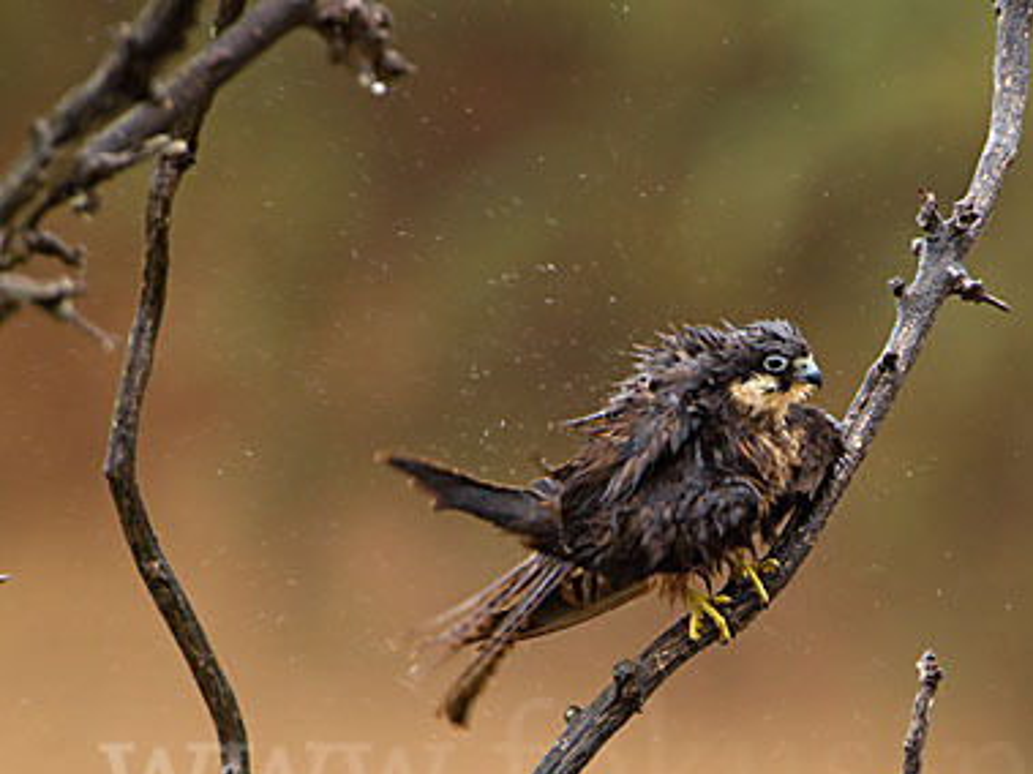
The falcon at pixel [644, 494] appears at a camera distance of 1.90m.
